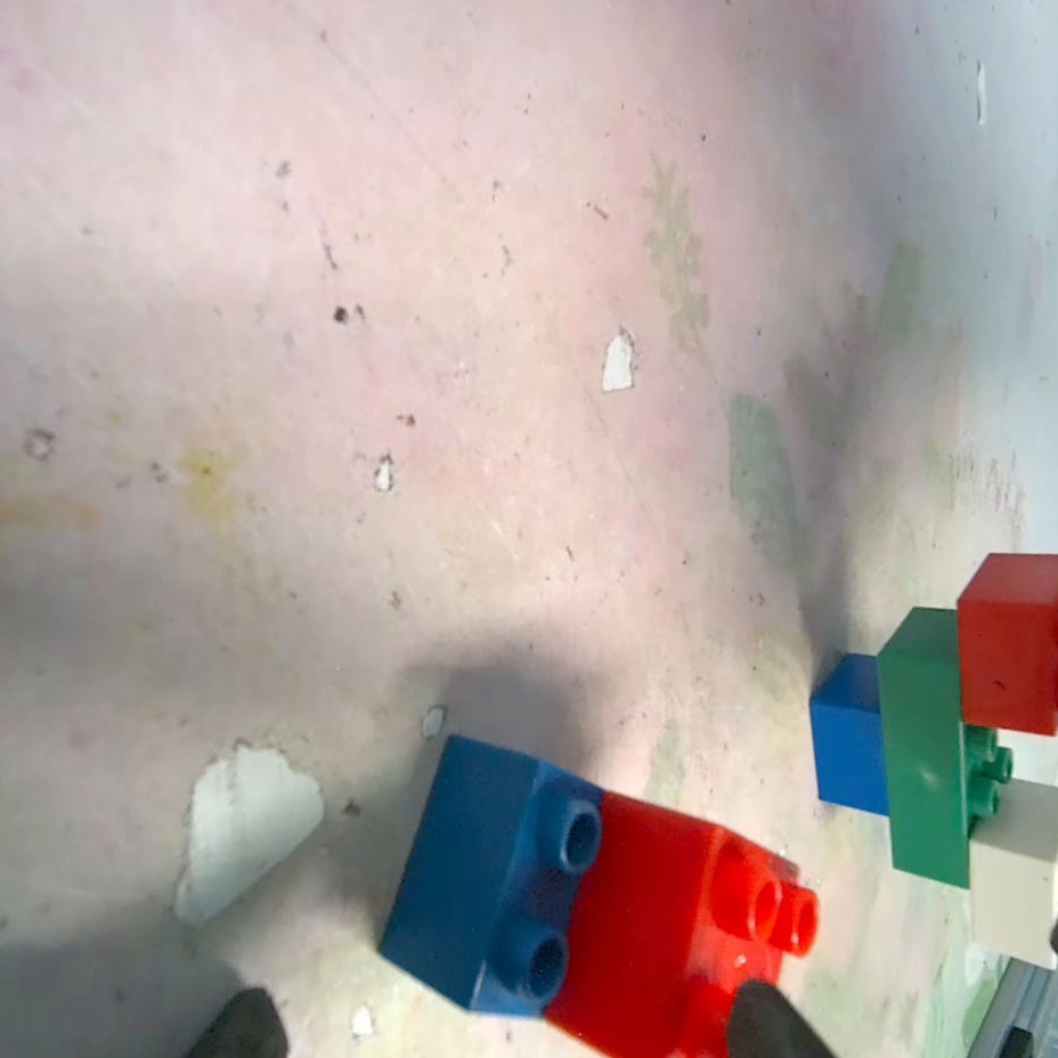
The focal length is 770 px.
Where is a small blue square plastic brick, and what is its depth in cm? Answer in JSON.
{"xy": [507, 841], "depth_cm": 10.2}
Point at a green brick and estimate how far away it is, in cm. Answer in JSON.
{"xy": [949, 765], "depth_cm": 19.0}
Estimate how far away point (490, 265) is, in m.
0.115
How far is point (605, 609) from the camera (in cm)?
13.9
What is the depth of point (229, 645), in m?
0.089
